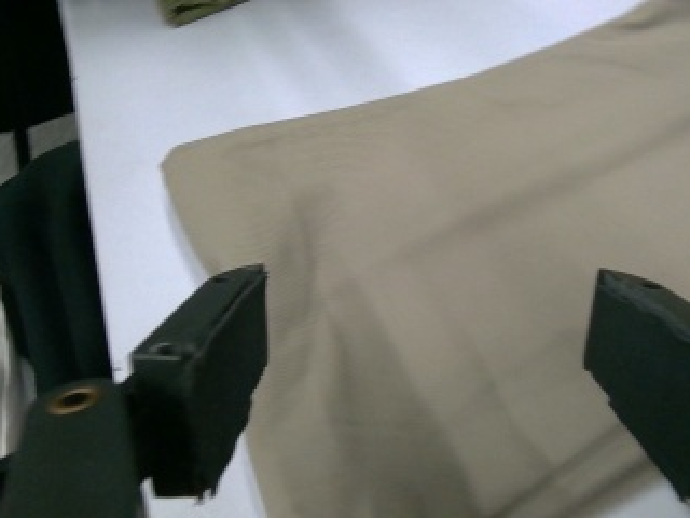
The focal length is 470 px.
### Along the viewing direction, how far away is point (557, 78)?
20.4 centimeters.

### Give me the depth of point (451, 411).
13.5 centimeters.

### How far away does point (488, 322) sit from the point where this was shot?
14.8 centimeters.

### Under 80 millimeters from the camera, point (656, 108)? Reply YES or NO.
NO.

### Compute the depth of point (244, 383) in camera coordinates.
8.5 centimeters.

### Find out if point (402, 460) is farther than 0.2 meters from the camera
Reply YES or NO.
NO.

